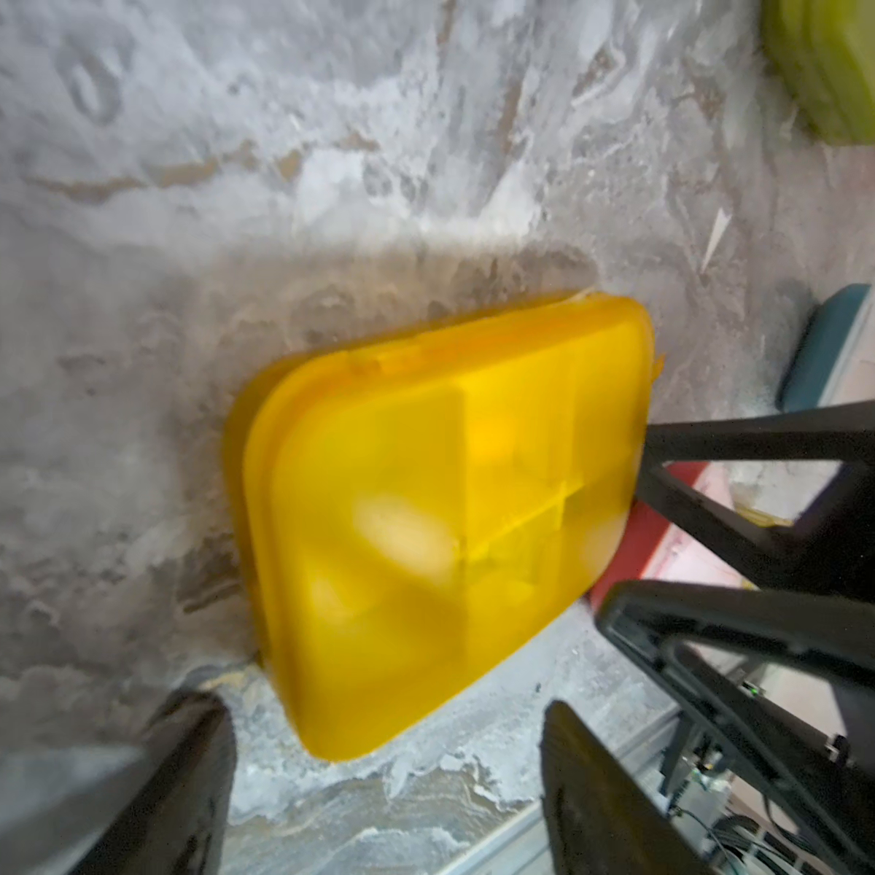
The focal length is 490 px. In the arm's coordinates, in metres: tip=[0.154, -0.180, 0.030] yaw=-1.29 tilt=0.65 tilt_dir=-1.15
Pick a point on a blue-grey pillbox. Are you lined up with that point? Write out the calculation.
Blue-grey pillbox: pixel (827, 341)
Where the gripper would land if lowered vertically: (386, 725)
Offset right in the image ~ 0.262 m
Offset up in the image ~ 0.039 m
Image right, in the arm's axes = (cos(yaw), sin(yaw)) = (cos(-1.29), sin(-1.29)) = (0.277, -0.961)
Image up, in the arm's axes = (-sin(yaw), cos(yaw)) = (0.961, 0.277)
Move = offset right * image right + offset up * image up = 0.262 * (0.277, -0.961) + 0.039 * (0.961, 0.277) = (0.110, -0.241) m
Goal = tip + move = (0.154, -0.180) + (0.110, -0.241) = (0.264, -0.421) m
Distance to move = sqrt(0.110**2 + (-0.241)**2) = 0.265 m
Lined up (within 0.02 m)? 0.265 >= 0.02, so no
